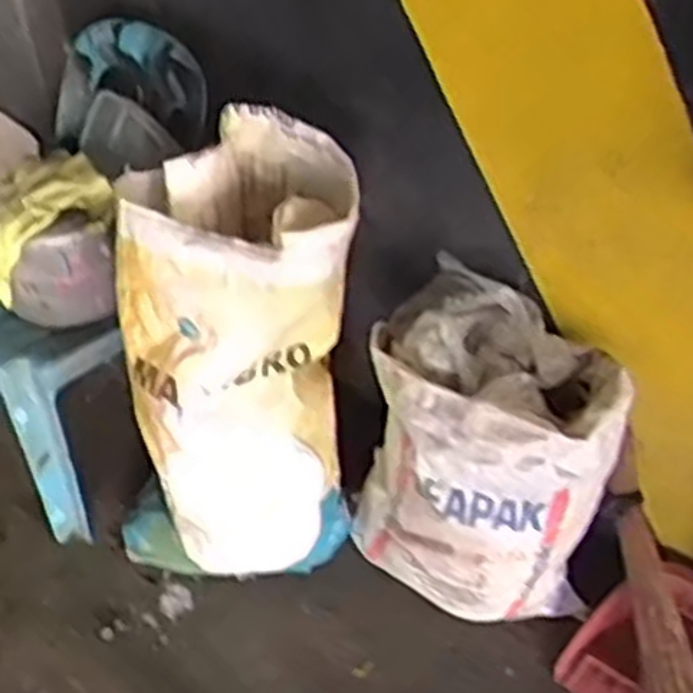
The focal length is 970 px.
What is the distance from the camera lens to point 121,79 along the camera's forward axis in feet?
5.421

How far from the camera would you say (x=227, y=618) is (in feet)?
5.545

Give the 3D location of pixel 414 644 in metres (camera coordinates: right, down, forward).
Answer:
(0.114, 0.501, 1.635)

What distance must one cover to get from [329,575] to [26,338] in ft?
2.199

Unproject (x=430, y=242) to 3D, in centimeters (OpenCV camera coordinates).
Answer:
(13.5, -16.8, 156.6)

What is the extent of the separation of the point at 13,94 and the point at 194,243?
0.891 meters

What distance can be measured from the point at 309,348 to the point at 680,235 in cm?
57.8

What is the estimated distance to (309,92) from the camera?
155.2cm

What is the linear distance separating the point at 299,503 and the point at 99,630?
43.0 centimetres

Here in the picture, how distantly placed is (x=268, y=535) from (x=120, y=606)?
0.319 meters

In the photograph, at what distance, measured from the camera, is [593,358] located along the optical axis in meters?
1.472

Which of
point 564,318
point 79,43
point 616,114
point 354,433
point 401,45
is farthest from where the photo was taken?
point 354,433

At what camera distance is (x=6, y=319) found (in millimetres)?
1637

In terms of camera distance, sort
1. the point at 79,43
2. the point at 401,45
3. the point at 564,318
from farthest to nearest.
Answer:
the point at 79,43 > the point at 564,318 > the point at 401,45

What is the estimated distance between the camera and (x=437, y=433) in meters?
1.398

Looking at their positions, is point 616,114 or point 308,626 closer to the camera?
point 616,114

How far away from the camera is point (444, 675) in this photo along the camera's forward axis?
160.5 cm

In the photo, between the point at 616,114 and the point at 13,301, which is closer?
the point at 616,114

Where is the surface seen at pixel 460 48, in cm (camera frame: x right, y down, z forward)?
(15.3, -39.9, 130.3)

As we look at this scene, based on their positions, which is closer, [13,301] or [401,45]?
[401,45]

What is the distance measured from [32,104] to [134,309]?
734 millimetres

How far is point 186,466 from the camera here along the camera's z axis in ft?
4.970

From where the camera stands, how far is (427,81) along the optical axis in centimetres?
139.4
